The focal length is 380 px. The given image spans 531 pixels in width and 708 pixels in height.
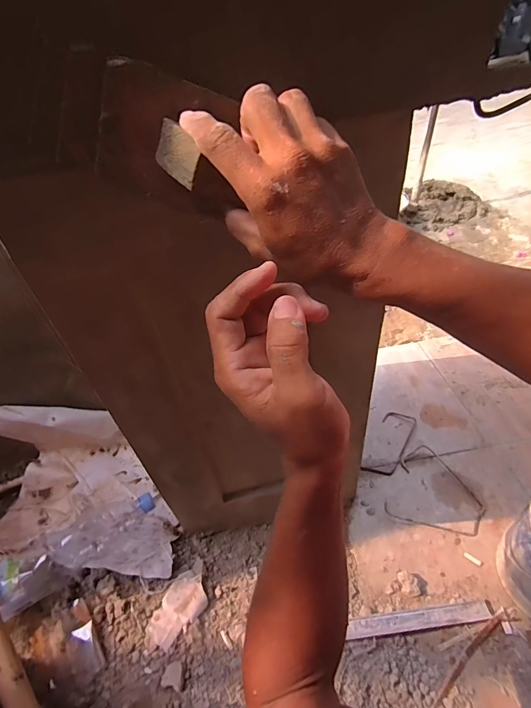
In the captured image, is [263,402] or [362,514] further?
[362,514]

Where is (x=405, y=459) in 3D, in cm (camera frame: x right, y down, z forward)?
(31.8, 24.0, 86.6)

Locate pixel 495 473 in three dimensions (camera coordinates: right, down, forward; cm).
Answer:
(50.0, 26.1, 82.7)

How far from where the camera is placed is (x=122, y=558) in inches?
27.01

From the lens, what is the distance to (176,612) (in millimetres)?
623

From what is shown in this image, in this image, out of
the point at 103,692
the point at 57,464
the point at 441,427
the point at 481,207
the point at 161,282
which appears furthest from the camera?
the point at 481,207

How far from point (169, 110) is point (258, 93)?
0.067m

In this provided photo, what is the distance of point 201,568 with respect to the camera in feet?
2.303

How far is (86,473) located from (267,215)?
76.2 centimetres

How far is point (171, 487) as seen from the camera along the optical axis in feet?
2.081

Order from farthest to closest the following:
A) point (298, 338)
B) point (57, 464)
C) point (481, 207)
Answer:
point (481, 207) > point (57, 464) > point (298, 338)

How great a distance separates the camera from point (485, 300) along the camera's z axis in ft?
0.790

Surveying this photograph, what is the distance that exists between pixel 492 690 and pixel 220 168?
80.2cm

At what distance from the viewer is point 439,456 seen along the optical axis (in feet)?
2.854

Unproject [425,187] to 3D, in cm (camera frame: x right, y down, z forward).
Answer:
(87.5, -90.6, 207.8)

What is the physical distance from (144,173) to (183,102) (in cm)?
5.4

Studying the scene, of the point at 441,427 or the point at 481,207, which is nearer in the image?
the point at 441,427

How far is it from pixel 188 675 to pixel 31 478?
1.599ft

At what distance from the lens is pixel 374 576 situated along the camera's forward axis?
2.326 ft

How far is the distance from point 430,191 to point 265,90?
2169mm

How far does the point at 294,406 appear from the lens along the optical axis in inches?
7.94

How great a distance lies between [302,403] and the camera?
0.200 m

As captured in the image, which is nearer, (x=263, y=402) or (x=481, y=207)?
(x=263, y=402)
